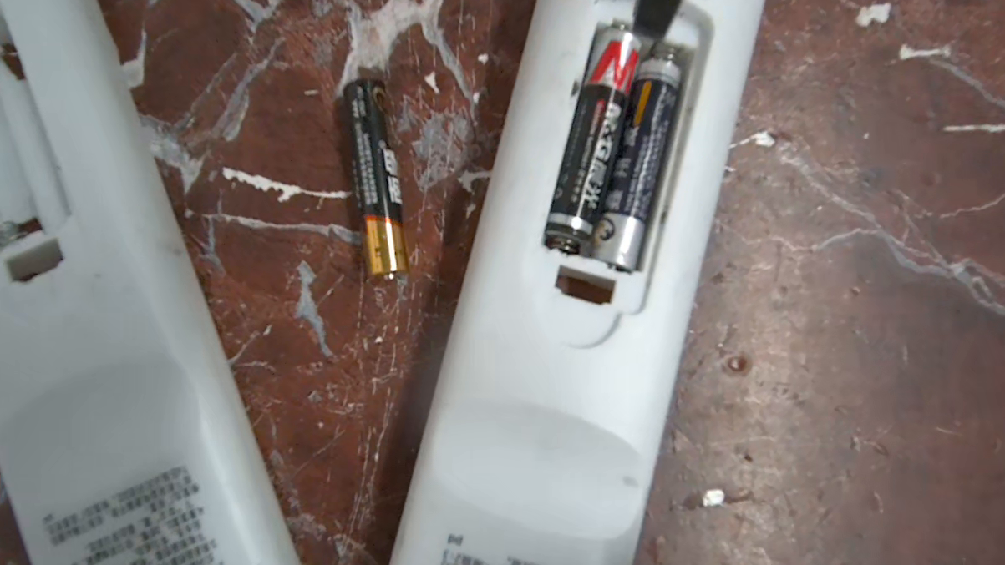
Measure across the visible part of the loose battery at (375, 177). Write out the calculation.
True span ≈ 4.3 cm
Endpoints: (363, 79), (387, 275)
Span in the image = sqrt((387 - 363)^2 + (275 - 79)^2) = 197 px
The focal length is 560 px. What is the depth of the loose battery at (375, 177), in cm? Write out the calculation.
Distance = focal length * true span / span in the image = 560 * 4.3 / 197 = 12.2 cm
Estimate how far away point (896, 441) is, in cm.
13.2
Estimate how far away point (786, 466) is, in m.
0.132
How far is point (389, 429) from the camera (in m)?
0.134
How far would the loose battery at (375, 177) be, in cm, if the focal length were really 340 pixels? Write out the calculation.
Distance = focal length * true span / span in the image = 340 * 4.3 / 197 = 7.4 cm
